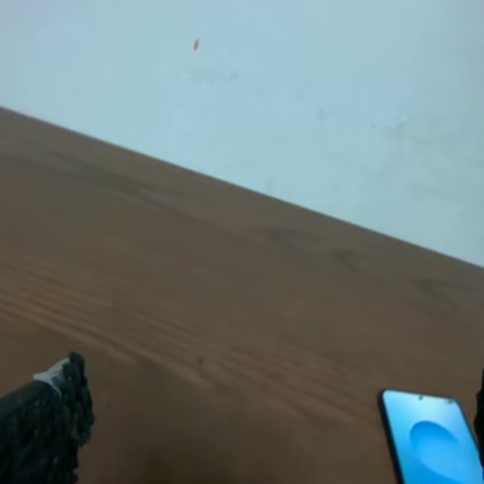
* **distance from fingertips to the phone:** 0.291 m
